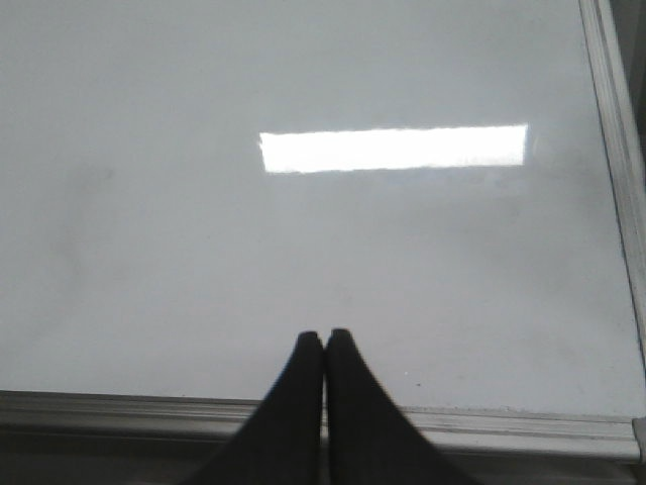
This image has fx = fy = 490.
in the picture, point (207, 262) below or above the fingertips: Above.
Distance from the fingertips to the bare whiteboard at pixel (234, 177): 8.3 inches.
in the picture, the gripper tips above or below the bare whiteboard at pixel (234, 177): Below.
